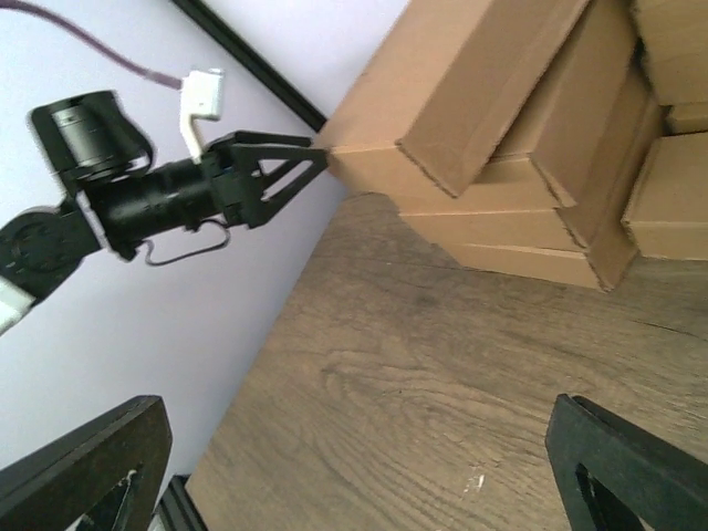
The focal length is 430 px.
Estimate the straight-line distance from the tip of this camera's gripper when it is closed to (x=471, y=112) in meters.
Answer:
0.250

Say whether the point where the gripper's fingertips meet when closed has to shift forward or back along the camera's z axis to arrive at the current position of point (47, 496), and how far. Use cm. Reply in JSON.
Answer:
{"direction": "back", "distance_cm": 3.1}

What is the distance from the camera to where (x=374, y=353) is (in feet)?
1.907

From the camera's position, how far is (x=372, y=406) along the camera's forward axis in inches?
21.08

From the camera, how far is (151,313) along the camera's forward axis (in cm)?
74.6

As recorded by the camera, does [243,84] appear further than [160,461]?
Yes

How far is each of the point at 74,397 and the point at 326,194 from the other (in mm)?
592

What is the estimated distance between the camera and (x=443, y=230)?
466 millimetres

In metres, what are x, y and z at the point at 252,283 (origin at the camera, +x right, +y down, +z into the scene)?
(-0.195, 0.036, 0.852)

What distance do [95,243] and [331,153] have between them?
20.9cm

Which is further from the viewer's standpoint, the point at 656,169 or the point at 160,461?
the point at 656,169

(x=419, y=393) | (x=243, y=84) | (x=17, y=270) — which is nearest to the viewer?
(x=17, y=270)

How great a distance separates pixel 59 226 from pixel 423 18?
13.86 inches

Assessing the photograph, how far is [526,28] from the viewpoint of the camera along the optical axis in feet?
0.962

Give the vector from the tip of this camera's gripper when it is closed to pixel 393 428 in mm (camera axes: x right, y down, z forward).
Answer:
(46, 153, 400)

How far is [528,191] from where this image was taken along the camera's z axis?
0.332 metres

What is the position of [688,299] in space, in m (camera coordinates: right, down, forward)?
(0.278, 0.028, 0.352)

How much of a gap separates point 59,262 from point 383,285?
0.412m

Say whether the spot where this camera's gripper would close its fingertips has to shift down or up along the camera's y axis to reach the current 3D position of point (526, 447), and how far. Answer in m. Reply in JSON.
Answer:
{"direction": "down", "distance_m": 0.128}

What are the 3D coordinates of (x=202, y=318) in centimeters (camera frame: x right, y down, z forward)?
(-27.6, 9.8, 79.9)

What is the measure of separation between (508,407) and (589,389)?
75mm

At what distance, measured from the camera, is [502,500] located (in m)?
0.374

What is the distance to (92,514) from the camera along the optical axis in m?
0.079

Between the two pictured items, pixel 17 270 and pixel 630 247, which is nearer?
pixel 17 270

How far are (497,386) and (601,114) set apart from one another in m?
0.264

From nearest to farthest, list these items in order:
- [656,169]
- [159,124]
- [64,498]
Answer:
[64,498], [656,169], [159,124]

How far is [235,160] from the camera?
0.337 meters
